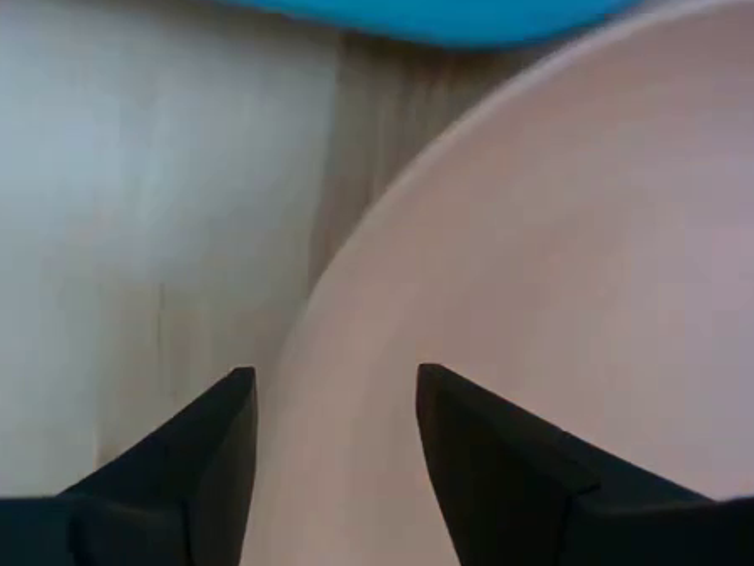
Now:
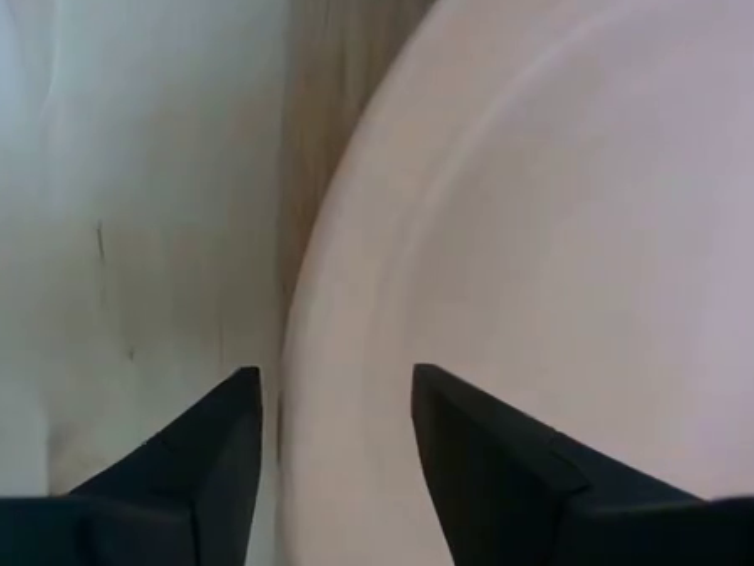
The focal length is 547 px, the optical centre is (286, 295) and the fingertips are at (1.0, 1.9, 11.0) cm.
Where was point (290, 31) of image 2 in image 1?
[326, 149]
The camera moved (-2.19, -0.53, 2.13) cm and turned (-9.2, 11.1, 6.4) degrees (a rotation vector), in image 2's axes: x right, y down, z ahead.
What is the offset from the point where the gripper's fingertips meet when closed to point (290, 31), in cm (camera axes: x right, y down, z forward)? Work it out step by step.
Same point in image 1: (326, 149)
Lens distortion: small
With the camera's turn undone = (326, 149) rotated by (9.2, -11.1, -6.4) degrees = (196, 50)
Shift in x = 196 - 290 = -94 px
Pixels from centre = 196 - 286 = -90 px
Depth = (focal length · move right - pixels from centre · move ahead) / shift = (547 · (-2.19) - (-90) · 2.13) / (-94) = (-1197.93 - (-191.7)) / (-94) = -1006.23 / (-94) = 10.7 cm
Right of the camera = (x - centre x) · depth / focal length = (290 - 286) · 10.7 / 547 = 0.1 cm
Down from the camera = (y - centre y) · depth / focal length = (31 - 295) · 10.7 / 547 = -5.2 cm
From the fingertips = (right, down, depth) - fingertips = (0.1, -5.2, 10.7) - (1.0, 1.9, 11.0) = (-0.9, -7.1, -0.3) cm
If I closed now, would that point be between the fingertips? no
